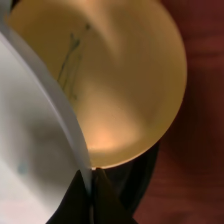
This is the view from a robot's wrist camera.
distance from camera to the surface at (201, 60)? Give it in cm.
26.8 cm

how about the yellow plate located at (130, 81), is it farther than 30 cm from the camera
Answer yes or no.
no

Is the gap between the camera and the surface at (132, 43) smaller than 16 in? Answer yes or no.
yes

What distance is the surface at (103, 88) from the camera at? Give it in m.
0.209 m

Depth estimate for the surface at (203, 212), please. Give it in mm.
264 mm

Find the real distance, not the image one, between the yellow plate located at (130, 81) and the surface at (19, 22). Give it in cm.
12.3 cm

